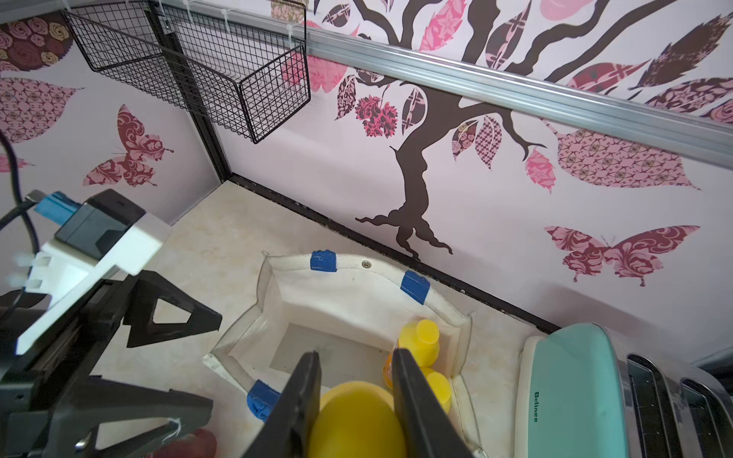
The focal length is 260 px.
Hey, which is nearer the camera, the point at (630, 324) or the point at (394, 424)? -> The point at (394, 424).
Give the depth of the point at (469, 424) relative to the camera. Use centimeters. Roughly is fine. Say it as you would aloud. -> Twenty-six centimetres.
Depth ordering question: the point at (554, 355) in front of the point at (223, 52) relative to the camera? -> Yes.
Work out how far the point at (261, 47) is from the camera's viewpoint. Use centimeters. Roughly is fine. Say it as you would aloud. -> Forty-six centimetres.
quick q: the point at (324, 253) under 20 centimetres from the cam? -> No.
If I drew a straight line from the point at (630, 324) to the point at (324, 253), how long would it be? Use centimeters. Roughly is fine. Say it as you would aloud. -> Sixty-five centimetres.
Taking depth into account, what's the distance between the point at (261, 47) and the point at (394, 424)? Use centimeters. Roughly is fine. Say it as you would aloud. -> Fifty-four centimetres.
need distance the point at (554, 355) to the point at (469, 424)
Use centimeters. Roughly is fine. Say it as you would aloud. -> Twenty-eight centimetres.
